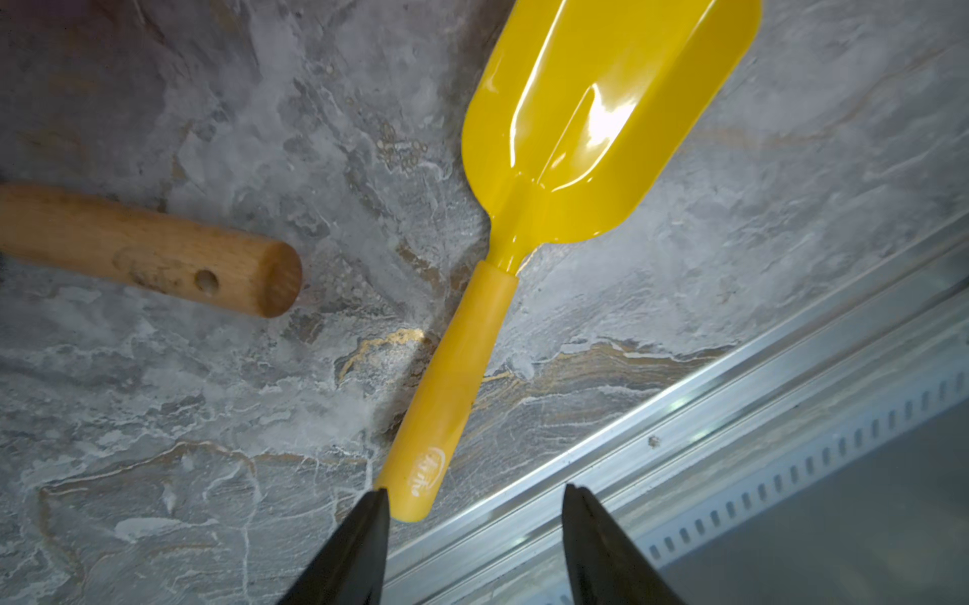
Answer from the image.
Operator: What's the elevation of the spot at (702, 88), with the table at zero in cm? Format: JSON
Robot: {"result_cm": 2.2}
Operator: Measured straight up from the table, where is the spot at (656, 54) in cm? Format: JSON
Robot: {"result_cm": 1.6}
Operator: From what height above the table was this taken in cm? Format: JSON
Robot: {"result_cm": 13.1}
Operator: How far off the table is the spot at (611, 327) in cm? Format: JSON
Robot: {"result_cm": 0.0}
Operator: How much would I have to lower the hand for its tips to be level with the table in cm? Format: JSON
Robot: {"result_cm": 6.2}
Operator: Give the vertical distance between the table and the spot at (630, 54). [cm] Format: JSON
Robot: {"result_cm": 1.5}
